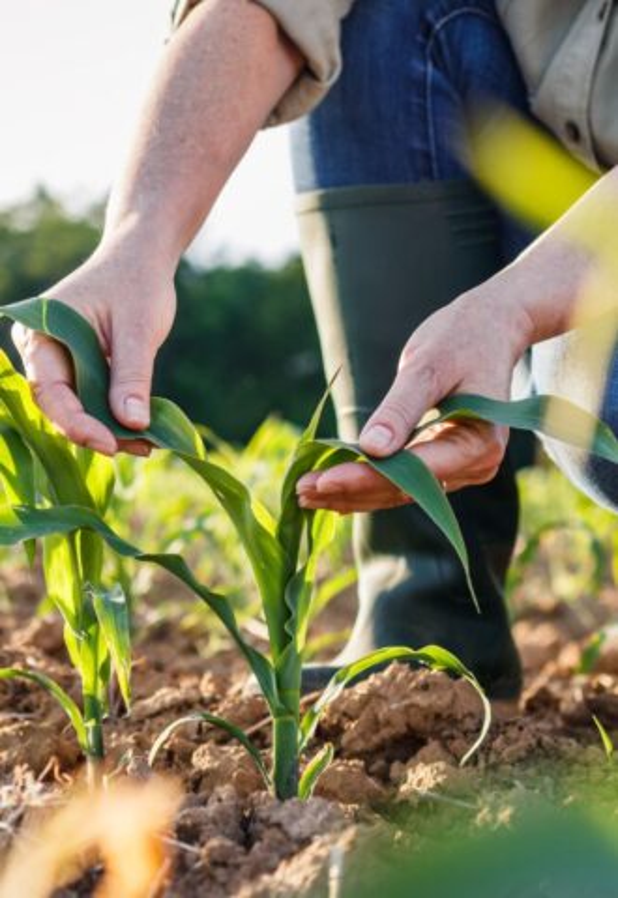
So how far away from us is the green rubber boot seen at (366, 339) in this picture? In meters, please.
1.549
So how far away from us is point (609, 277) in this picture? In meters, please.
1.275
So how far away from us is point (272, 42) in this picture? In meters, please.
1.413
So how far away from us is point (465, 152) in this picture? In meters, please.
1.578
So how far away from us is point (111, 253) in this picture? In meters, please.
1.243
